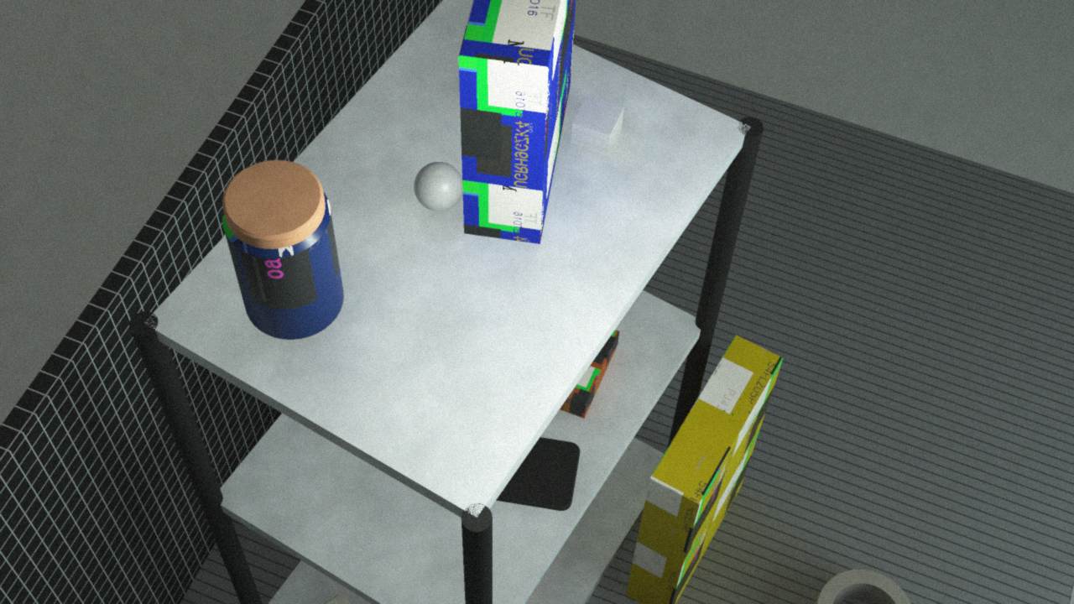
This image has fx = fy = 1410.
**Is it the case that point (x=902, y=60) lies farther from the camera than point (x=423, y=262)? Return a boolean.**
True

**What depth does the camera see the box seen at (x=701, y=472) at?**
Roughly 1381mm

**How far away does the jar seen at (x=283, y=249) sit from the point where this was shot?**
Roughly 972mm

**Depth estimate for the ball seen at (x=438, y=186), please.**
Roughly 1107mm

